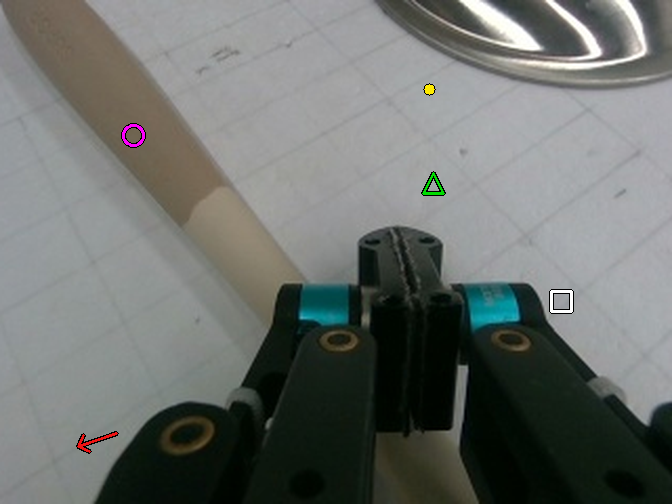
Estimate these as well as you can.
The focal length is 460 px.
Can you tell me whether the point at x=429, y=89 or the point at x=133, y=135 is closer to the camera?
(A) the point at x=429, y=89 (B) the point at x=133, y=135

B

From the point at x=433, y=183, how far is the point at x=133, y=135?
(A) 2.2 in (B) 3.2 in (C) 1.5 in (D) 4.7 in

B

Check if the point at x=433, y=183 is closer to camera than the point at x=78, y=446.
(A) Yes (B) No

B

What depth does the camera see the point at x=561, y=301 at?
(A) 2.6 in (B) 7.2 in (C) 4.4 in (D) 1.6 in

C

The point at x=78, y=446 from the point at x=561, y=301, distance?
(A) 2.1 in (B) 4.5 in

B

